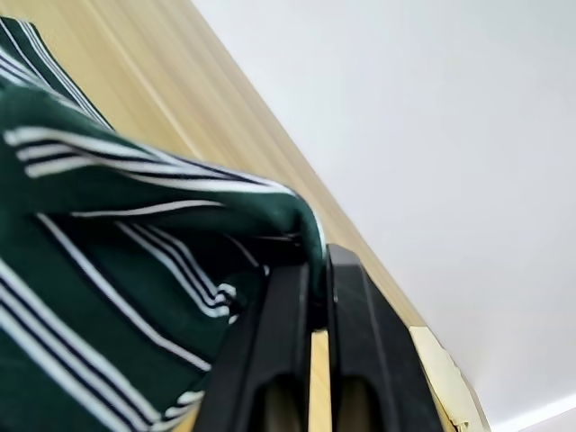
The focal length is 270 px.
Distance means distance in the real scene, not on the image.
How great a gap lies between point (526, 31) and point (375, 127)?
0.860 ft

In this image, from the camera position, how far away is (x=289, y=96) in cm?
58.3

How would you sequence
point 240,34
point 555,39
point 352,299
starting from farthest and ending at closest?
point 240,34, point 555,39, point 352,299

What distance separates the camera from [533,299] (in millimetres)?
581

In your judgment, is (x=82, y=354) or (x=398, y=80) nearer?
(x=82, y=354)

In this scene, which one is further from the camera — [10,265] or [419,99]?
[419,99]

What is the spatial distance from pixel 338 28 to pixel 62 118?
547 mm

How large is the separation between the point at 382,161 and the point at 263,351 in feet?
1.889

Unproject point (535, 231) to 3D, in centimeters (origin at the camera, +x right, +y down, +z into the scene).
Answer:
(47.0, 0.4, 53.3)

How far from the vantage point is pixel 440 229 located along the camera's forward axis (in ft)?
1.927

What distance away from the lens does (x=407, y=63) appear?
19.31 inches

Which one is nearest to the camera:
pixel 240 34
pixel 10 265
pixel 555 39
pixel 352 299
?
pixel 352 299

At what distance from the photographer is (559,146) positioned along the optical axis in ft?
1.521

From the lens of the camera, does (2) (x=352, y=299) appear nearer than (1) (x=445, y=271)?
Yes

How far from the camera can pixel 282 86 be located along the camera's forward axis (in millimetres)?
579

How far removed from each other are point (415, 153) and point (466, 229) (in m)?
0.192

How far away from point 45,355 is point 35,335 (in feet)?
0.034

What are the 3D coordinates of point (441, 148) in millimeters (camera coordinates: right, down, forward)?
(281, -155, 527)

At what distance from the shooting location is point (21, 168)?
99 mm

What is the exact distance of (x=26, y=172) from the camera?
100 mm

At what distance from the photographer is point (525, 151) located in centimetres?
48.4

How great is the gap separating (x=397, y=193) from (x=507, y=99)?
23.6cm

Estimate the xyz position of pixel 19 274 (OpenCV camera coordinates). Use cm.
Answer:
(-11.3, 1.8, 11.1)
